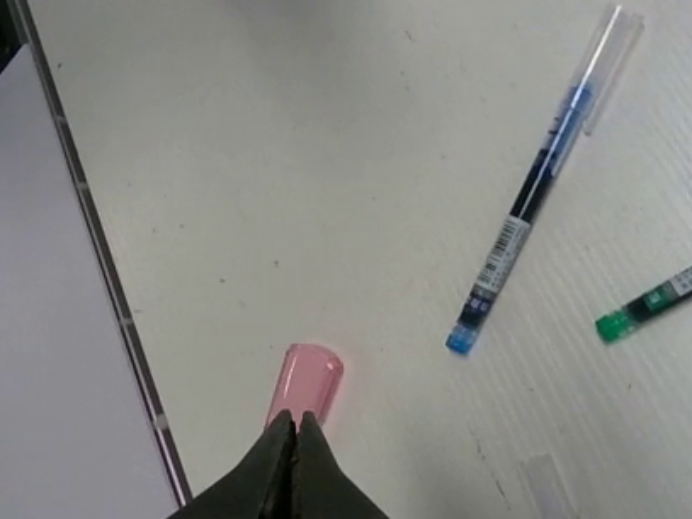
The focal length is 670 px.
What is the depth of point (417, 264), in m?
0.289
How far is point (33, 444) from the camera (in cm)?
42.5
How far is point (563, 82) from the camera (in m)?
0.259
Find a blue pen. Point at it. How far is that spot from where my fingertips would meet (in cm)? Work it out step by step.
Where the fingertips would meet: pixel (295, 428), depth ≈ 14.9 cm
Blue pen: pixel (616, 36), depth ≈ 24.9 cm
Ahead = object depth - fingertip depth = 24.9 - 14.9 = 10.0 cm
Right of the fingertips ≈ 11.7 cm
Down from the fingertips ≈ -13.6 cm
Distance = √(ahead² + right² + down²) = √(10.0² + 11.7² + (-13.6)²) = 20.5 cm
